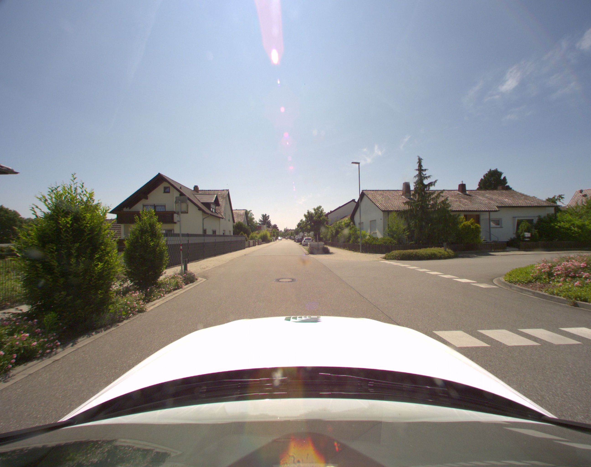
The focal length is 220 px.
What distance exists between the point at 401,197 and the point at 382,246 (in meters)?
9.19

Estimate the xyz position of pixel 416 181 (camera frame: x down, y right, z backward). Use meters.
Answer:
(-4.48, 10.49, -19.95)

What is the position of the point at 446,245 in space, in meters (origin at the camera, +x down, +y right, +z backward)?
(1.08, 12.17, -18.33)

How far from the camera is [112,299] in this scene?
451 cm

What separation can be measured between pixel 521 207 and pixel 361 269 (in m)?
24.6

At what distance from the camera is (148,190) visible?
2408 centimetres

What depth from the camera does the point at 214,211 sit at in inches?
1164

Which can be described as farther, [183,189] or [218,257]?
[183,189]

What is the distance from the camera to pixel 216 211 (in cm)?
3212

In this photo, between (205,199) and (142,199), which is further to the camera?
(205,199)

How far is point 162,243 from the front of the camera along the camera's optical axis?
21.9ft

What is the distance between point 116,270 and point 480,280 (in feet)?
34.3

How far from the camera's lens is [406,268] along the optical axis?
1041 centimetres

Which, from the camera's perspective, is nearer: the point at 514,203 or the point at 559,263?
the point at 559,263

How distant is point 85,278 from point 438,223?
2097 centimetres

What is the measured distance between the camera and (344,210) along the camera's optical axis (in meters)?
51.9

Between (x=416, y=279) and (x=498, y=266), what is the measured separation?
257 inches

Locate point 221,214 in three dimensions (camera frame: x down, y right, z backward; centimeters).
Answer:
(-250, -1125, -3166)

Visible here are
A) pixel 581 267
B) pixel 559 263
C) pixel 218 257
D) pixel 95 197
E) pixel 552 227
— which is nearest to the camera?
pixel 95 197

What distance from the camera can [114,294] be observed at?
15.2 ft

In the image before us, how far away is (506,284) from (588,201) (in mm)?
40882

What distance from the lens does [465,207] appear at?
2194 cm

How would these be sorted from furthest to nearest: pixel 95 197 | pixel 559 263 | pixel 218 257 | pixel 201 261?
pixel 218 257, pixel 201 261, pixel 559 263, pixel 95 197
